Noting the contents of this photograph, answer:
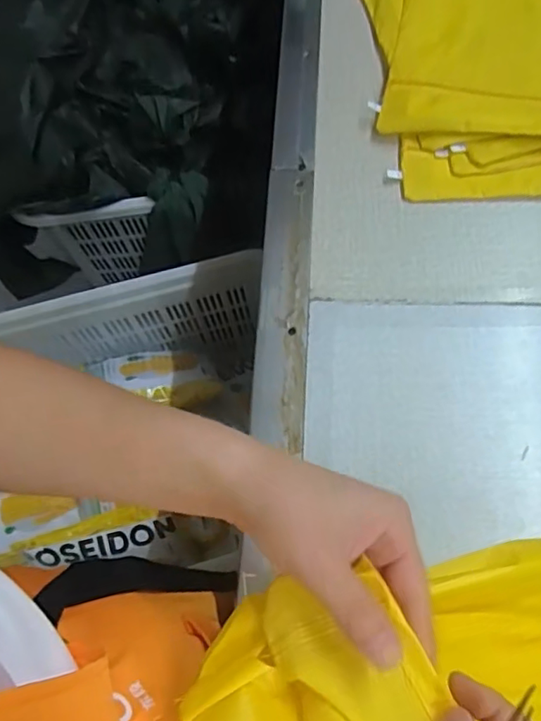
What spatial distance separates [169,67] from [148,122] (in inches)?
5.59

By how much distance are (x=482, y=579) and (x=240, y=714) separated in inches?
5.48

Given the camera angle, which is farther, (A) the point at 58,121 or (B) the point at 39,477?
(A) the point at 58,121

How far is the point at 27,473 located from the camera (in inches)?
11.64

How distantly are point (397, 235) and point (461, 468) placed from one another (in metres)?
0.256

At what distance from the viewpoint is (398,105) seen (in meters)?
0.634

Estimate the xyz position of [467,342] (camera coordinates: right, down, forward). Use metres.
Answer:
(0.189, -0.016, 0.517)

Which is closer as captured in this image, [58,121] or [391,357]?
[391,357]

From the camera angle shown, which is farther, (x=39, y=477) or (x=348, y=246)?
(x=348, y=246)

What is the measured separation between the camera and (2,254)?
1.359m

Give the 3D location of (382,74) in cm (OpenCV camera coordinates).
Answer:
(13.1, -32.5, 66.4)

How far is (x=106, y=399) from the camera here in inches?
11.56

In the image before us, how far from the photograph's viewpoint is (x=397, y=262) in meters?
0.566

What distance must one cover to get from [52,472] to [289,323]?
305 mm

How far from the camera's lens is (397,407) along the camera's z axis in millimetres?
496

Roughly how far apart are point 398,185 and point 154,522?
0.667 meters

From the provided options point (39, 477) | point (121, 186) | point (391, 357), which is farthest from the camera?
point (121, 186)

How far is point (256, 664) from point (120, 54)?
133.5cm

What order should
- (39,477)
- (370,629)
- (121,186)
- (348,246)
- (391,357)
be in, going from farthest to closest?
(121,186) → (348,246) → (391,357) → (39,477) → (370,629)

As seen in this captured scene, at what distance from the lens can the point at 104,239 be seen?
1300mm

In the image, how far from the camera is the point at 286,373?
523 mm

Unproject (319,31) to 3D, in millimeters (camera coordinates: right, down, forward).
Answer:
(65, -407, 736)

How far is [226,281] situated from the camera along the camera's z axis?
3.690 feet
